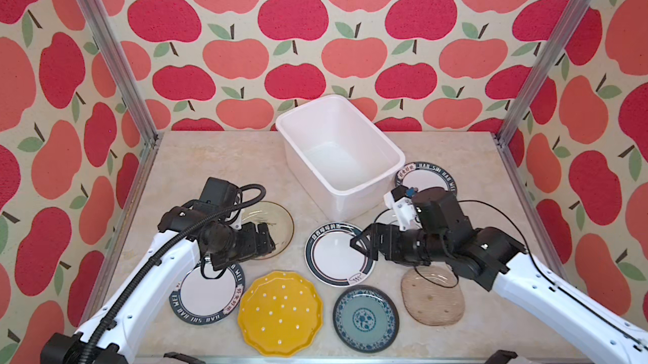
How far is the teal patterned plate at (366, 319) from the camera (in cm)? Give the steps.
Physical size ~ 15.4 cm
Endpoints: (332, 319), (400, 319)
Size in the image = 400 - 332 = 68 px
Focal length ~ 370 px
Distance from the camera = focal length * physical size / size in the image = 370 * 15.4 / 68 = 83.8 cm
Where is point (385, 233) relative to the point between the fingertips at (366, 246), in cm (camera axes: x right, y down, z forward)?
2.2, -4.2, -8.3
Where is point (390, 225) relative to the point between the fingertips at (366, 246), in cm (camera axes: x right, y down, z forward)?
2.9, -5.8, -9.4
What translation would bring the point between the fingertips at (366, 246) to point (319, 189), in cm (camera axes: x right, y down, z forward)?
-9.3, -11.2, 13.2
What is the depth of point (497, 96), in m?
1.162
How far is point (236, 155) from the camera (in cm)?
119.3
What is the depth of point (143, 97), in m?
1.154
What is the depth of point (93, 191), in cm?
94.1
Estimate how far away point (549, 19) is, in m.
0.967
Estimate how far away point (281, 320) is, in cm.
84.9
